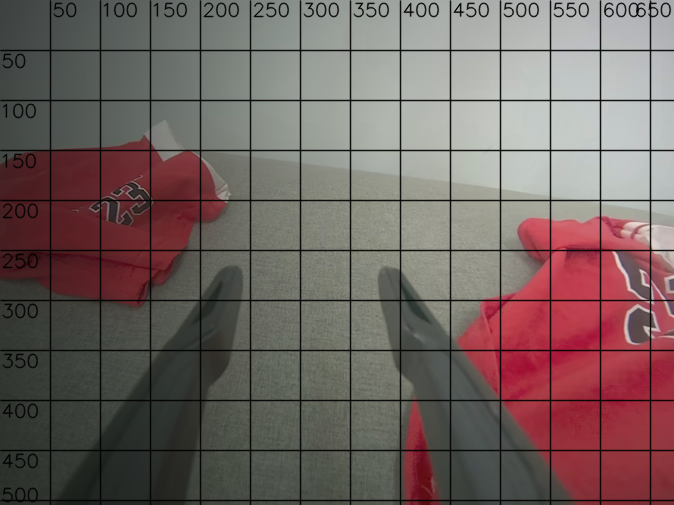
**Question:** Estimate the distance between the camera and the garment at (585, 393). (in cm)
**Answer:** 18.7 centimeters

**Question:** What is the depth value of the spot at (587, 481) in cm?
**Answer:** 15.9 centimeters

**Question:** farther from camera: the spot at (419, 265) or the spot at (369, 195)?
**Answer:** The spot at (369, 195)

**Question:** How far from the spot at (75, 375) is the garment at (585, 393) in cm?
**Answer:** 27.6 centimeters

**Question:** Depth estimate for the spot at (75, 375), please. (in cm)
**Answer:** 16.0 centimeters

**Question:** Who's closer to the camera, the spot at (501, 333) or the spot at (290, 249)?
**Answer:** The spot at (501, 333)

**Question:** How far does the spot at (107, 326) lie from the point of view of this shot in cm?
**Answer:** 18.5 centimeters

